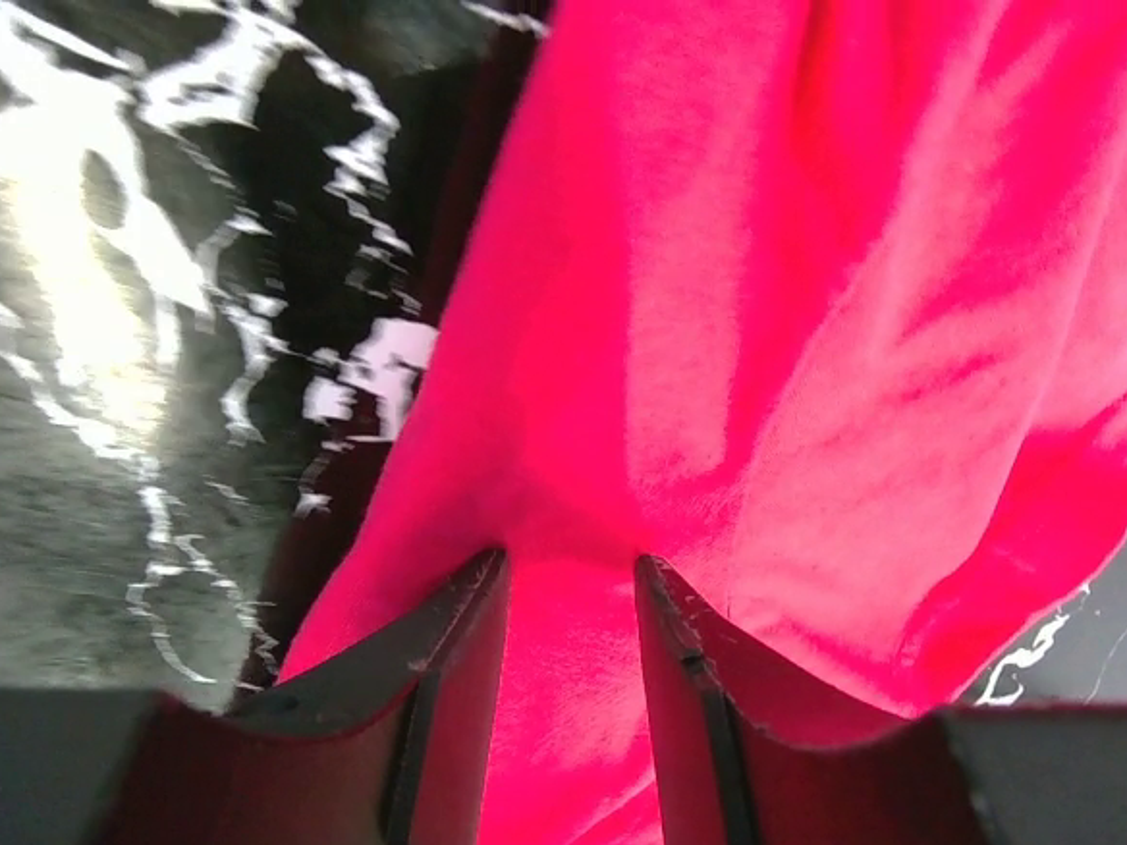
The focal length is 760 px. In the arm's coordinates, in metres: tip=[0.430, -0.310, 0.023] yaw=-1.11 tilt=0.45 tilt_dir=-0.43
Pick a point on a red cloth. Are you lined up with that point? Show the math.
Red cloth: at (819, 327)
Going straight down, the gripper lands at: (566, 566)
Error right in the image ~ 0.049 m
Error up in the image ~ 0.045 m
Image right, in the arm's axes = (cos(yaw), sin(yaw)) = (cos(-1.11), sin(-1.11)) = (0.445, -0.896)
Image up, in the arm's axes = (-sin(yaw), cos(yaw)) = (0.896, 0.445)
Move = error right * image right + error up * image up = 0.049 * (0.445, -0.896) + 0.045 * (0.896, 0.445) = (0.062, -0.024) m
Target = tip + move = (0.430, -0.310) + (0.062, -0.024) = (0.492, -0.334) m
Distance to move = sqrt(0.062**2 + (-0.024)**2) = 0.066 m
Lined up (within 0.02 m)? 0.066 >= 0.02, so no
